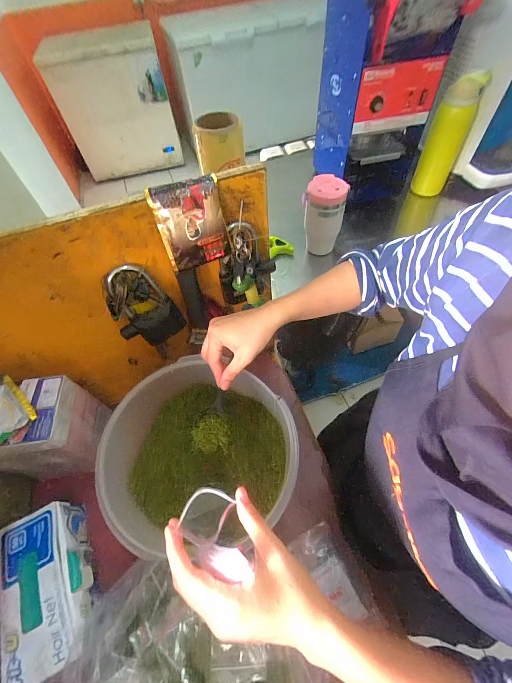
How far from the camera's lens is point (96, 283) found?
1.437ft

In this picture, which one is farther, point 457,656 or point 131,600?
point 131,600

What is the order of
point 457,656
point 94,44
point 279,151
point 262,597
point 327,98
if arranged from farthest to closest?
point 94,44, point 279,151, point 327,98, point 457,656, point 262,597

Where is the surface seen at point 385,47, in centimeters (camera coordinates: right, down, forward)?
(25.5, -57.8, 60.8)

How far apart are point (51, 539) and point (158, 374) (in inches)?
12.14

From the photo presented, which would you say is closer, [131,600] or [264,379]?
[131,600]

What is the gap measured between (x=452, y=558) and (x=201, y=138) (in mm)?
689

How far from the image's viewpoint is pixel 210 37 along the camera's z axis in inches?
78.99

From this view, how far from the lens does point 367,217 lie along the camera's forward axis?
0.967m

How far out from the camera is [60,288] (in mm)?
422

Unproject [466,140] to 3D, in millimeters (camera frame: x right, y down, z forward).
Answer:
(548, -524, 806)

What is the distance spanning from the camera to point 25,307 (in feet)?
1.398

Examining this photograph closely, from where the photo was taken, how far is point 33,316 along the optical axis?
0.441 m

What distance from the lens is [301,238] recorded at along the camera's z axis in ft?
3.924

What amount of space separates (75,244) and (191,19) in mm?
2437

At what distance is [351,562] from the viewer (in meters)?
0.496

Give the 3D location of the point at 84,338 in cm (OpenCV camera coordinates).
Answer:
(-28.4, -0.4, 51.3)

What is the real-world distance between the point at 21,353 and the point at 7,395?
2.77 inches

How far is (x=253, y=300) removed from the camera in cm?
49.1

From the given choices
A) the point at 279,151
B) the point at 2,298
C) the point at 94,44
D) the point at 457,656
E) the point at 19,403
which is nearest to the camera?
the point at 457,656

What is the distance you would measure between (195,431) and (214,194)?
0.965ft

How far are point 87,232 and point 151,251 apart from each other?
79 millimetres

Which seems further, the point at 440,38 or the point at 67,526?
the point at 440,38
